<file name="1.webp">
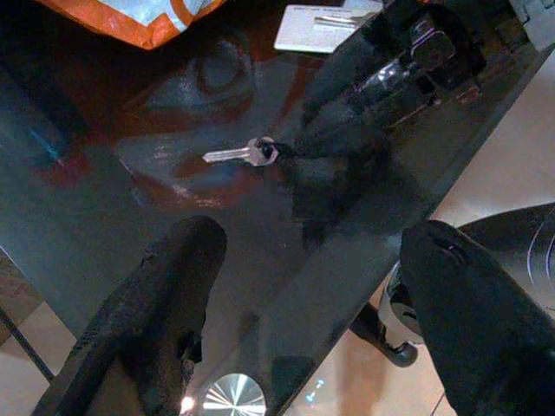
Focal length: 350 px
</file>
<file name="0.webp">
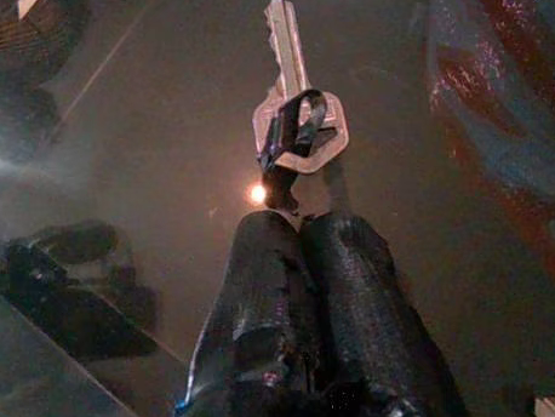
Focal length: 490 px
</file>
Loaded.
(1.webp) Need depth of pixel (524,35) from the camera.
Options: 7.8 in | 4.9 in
4.9 in
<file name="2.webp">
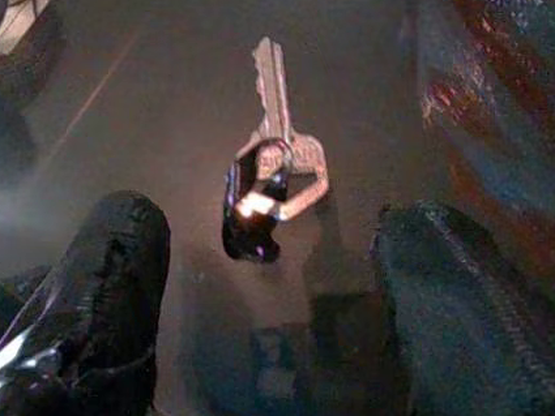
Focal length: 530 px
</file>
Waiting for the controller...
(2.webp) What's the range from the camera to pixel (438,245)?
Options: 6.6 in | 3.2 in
3.2 in
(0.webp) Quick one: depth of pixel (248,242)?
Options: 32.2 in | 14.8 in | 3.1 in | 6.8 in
3.1 in
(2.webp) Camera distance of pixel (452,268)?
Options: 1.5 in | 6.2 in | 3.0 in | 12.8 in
3.0 in
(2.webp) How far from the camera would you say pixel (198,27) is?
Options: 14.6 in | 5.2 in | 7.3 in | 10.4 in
7.3 in
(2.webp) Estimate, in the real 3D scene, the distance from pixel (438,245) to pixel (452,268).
0.2 in
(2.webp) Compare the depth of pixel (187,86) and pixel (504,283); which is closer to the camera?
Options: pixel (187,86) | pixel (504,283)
pixel (504,283)
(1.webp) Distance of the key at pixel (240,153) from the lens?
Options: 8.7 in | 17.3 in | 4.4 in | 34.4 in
8.7 in
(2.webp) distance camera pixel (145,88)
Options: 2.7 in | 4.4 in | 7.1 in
7.1 in
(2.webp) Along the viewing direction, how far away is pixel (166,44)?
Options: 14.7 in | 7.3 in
7.3 in
